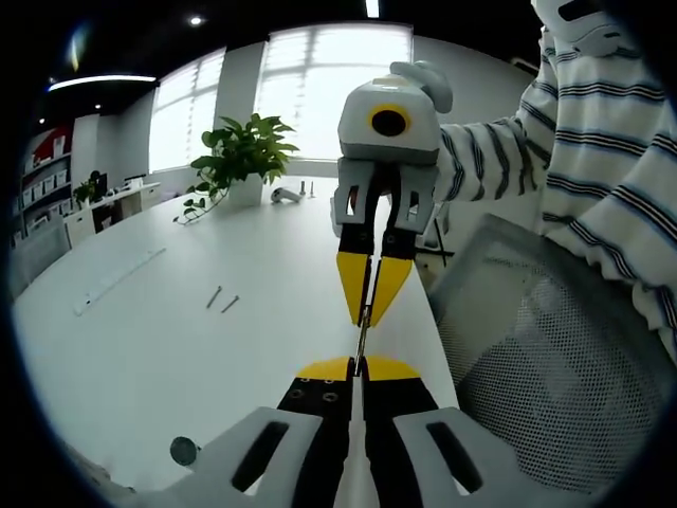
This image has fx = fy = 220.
In this image, the depth of the spot at <207, 120> is roughly 2085 mm.
In this image, the depth of the spot at <440, 334> is roughly 289 mm.
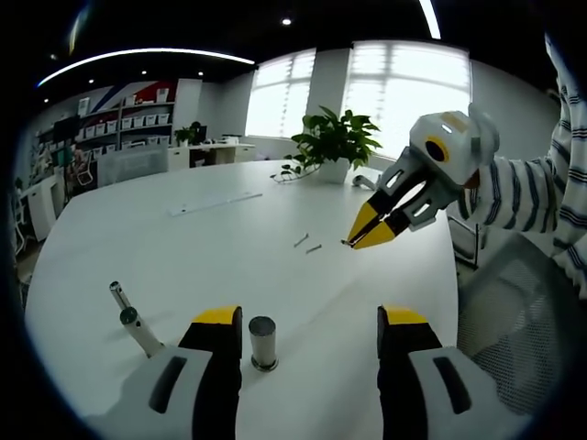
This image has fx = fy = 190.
In this image, the depth of the spot at <177, 116> is roughly 3335 mm.
In this image, the depth of the spot at <234, 214> is roughly 429 mm.
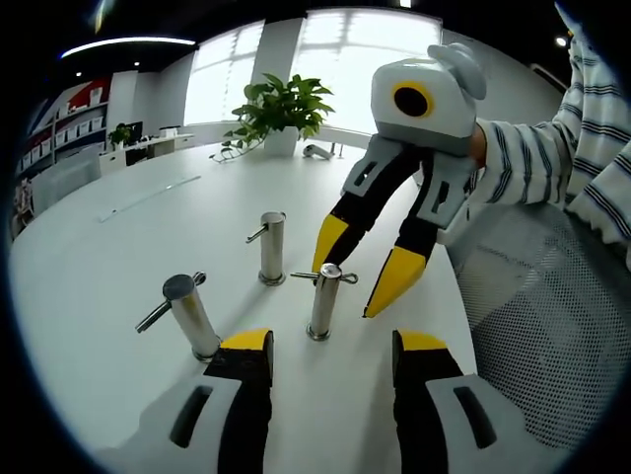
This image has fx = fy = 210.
In this image, the depth of the spot at <281, 401> is roughly 99 mm.
In this image, the depth of the spot at <325, 203> is roughly 383 mm.
